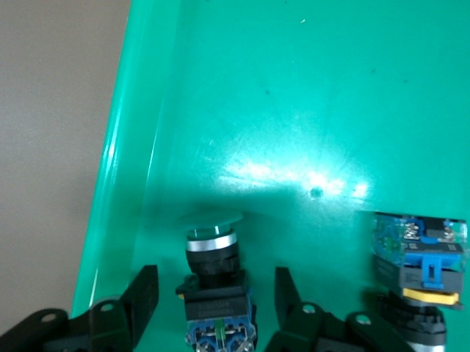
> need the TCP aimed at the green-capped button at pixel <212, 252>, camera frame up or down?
up
